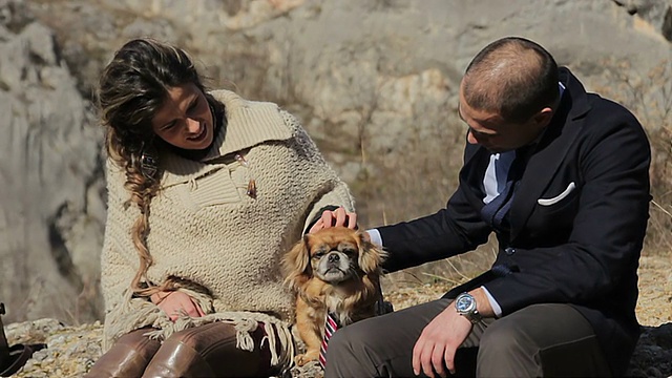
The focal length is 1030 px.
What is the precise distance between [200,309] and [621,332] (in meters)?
1.70

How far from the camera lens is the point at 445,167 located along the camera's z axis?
10094 mm

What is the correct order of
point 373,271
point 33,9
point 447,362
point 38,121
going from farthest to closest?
point 33,9 → point 38,121 → point 373,271 → point 447,362

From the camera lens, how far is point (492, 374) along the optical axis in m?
3.15

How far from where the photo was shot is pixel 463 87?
3.40 m

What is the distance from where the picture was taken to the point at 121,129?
165 inches

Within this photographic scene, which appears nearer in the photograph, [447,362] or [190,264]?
[447,362]

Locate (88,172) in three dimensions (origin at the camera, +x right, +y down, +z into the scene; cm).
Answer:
(-268, -18, 1120)

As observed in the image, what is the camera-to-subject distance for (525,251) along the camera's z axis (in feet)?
11.6

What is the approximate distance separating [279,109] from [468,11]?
8.76m

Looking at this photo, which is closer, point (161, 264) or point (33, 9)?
point (161, 264)

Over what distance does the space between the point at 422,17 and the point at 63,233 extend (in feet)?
17.4

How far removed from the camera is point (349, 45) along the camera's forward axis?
1353cm

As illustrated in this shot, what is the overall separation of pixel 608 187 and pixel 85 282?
26.5 feet

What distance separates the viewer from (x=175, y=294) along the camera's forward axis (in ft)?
13.8

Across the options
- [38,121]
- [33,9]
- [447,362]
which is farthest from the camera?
[33,9]

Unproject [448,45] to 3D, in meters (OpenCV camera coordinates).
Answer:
(1.42, -1.81, 13.00)

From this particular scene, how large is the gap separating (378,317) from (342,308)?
26.0 inches

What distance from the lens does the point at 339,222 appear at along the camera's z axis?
420 centimetres

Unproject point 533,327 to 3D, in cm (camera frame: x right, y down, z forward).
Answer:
(61, 42, 317)

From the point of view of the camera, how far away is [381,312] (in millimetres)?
4383

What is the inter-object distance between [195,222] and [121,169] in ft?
1.33

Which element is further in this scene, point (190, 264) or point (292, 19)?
point (292, 19)
